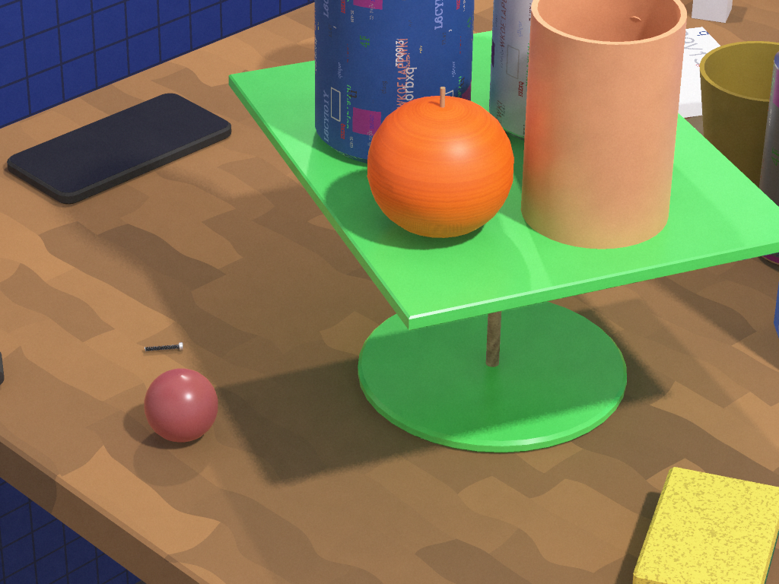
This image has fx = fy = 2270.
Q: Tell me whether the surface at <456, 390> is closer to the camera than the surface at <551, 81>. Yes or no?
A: No.
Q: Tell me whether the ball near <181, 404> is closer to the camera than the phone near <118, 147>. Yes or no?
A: Yes.
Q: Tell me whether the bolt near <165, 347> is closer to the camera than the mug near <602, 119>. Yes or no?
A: No.
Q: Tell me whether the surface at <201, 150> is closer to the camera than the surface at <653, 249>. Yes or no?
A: No.
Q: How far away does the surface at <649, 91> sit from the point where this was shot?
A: 1.08 m.
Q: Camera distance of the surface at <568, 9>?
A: 1.12 m.
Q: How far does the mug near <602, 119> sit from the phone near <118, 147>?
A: 0.49 m.
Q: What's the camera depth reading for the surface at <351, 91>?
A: 1.16 m.
